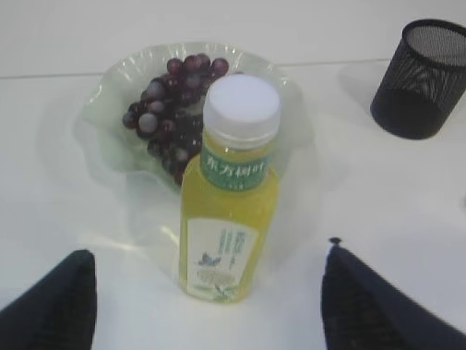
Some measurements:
Query: Ranking the objects by how close they appear to the image's bottom edge, closest first, does the grape located at (174, 65) rank above the bottle located at (230, 186)?
Result: no
Query: Is it correct to say that the bottle located at (230, 186) sits nearer to the camera than the grape located at (174, 65)?
Result: yes
